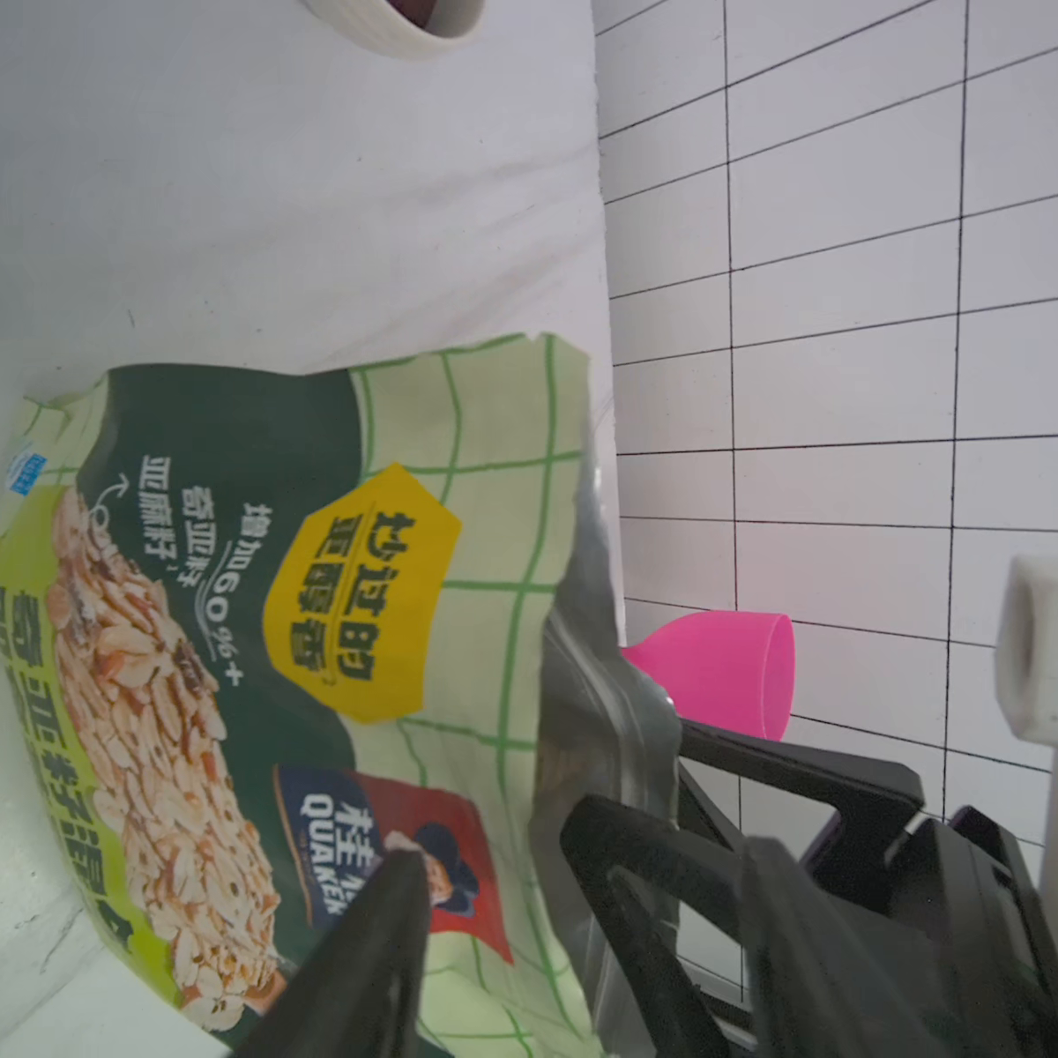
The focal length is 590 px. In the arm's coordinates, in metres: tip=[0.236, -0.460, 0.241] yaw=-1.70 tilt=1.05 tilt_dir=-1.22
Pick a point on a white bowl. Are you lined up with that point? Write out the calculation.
White bowl: pixel (434, 41)
Where the gripper would land, going straight down: (456, 826)
Offset right in the image ≈ 0.129 m, after correcting for the viewing angle (in raw pixels, the point is left of the landing spot)
Offset up in the image ≈ 0.249 m
Image right, in the arm's axes = (cos(yaw), sin(yaw)) = (cos(-1.70), sin(-1.70)) = (-0.129, -0.992)
Image up, in the arm's axes = (-sin(yaw), cos(yaw)) = (0.992, -0.129)
Move = offset right × image right + offset up × image up = 0.129 × (-0.129, -0.992) + 0.249 × (0.992, -0.129) = (0.230, -0.160) m
Target = tip + move = (0.236, -0.460) + (0.230, -0.160) = (0.466, -0.620) m
Length of the move = √(0.230² + (-0.160)²) = 0.280 m
Lined up (within 0.02 m)? 0.280 ≥ 0.02, so no
